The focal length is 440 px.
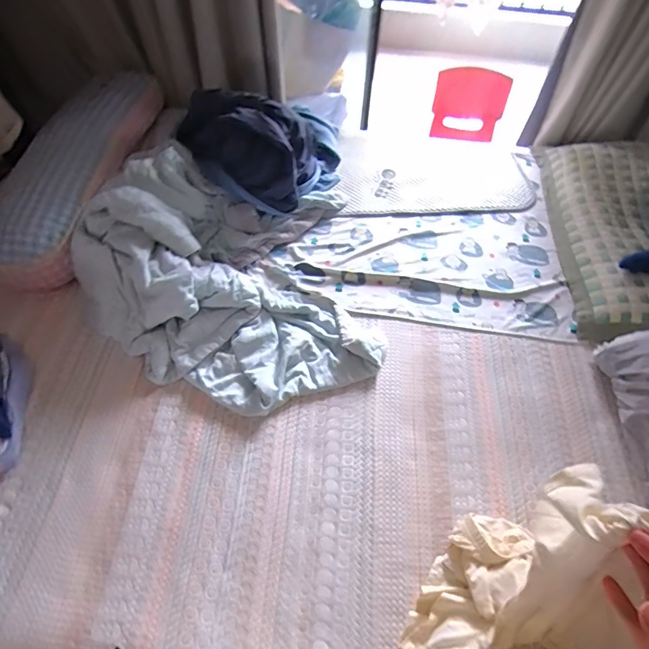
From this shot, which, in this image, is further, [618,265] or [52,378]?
[618,265]

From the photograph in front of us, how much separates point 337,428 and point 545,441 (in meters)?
0.415

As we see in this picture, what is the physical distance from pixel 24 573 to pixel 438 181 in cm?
138.6

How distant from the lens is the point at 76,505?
77.9 centimetres

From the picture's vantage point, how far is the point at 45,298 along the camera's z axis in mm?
1010

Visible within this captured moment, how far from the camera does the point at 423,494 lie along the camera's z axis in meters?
0.811

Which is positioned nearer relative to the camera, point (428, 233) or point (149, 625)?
point (149, 625)

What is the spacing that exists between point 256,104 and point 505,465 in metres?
1.066

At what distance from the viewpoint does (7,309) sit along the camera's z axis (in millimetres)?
983

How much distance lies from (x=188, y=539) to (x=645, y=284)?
1.111m

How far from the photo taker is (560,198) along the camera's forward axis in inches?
49.75

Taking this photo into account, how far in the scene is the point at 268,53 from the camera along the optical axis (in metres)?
1.379

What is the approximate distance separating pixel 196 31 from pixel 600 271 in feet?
4.755

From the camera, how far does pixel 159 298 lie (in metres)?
0.929

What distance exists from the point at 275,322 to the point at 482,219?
68.5 centimetres

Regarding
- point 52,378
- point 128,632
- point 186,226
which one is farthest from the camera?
point 186,226

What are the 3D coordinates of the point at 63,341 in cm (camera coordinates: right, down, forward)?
(-57.6, 3.8, 97.8)

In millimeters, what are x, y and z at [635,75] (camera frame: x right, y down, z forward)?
(868, -697, 1238)

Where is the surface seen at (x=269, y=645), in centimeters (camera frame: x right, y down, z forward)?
(-8.4, 49.5, 68.2)

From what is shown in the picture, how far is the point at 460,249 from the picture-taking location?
1182 millimetres

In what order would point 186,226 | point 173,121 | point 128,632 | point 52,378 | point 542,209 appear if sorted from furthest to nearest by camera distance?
point 173,121 → point 542,209 → point 186,226 → point 52,378 → point 128,632

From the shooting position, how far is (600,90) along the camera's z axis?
4.206 feet

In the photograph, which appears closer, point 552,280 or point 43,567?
point 43,567
